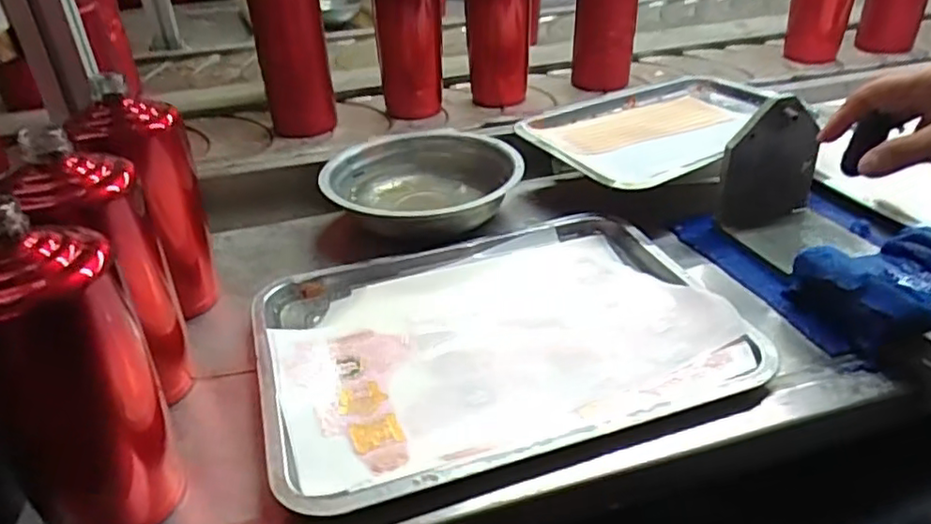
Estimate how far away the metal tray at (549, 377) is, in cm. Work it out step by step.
Opposite edges: (268, 487), (773, 343)
Actual size: about 39.7 cm
Size in the image = sqrt((773 - 268)^2 + (487 - 343)^2) = 525 px
Focal length: about 660 px
Distance from the camera = focal length * actual size / size in the image = 660 * 39.7 / 525 = 49.9 cm
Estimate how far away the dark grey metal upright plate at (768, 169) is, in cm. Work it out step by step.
Opposite edges: (781, 96), (754, 228)
Actual size: about 12.4 cm
Size in the image = sqrt((781 - 754)^2 + (228 - 96)^2) = 135 px
Distance from the camera = focal length * actual size / size in the image = 660 * 12.4 / 135 = 60.6 cm
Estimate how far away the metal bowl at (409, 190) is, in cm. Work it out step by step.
Opposite edges: (317, 188), (525, 169)
Actual size: about 21.7 cm
Size in the image = sqrt((525 - 317)^2 + (188 - 169)^2) = 209 px
Distance from the camera = focal length * actual size / size in the image = 660 * 21.7 / 209 = 68.5 cm
